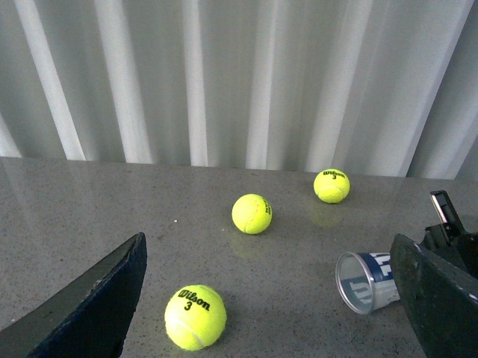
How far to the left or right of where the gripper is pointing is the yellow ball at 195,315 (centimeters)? 5.4 centimeters to the left.
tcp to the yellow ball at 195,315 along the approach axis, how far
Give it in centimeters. 12.4 centimeters.
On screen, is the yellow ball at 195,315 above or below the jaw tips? Below.
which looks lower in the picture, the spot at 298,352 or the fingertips The spot at 298,352.
